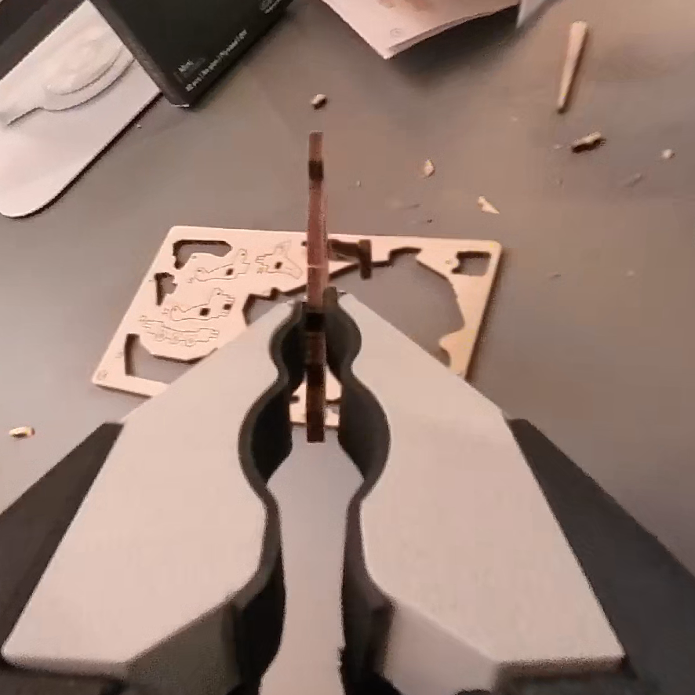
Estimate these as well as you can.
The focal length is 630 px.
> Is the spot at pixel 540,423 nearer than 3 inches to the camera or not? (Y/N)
N.
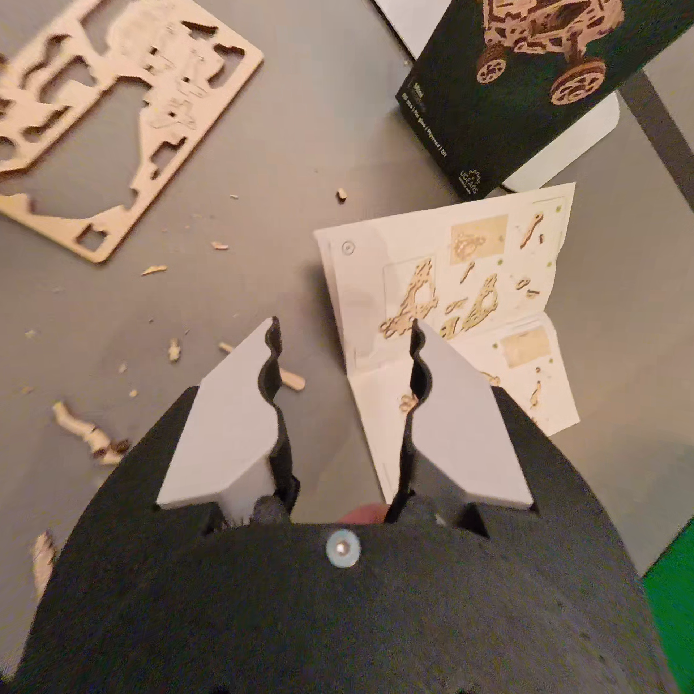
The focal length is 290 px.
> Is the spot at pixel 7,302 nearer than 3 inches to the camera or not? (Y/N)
N.
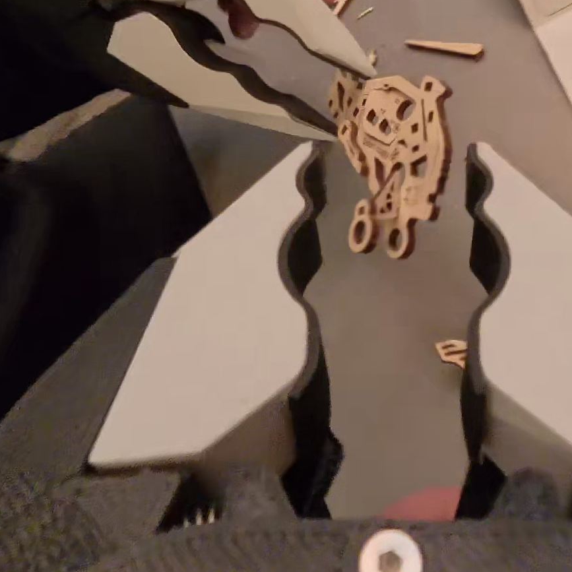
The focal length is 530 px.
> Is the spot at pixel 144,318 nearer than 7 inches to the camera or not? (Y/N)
Y.
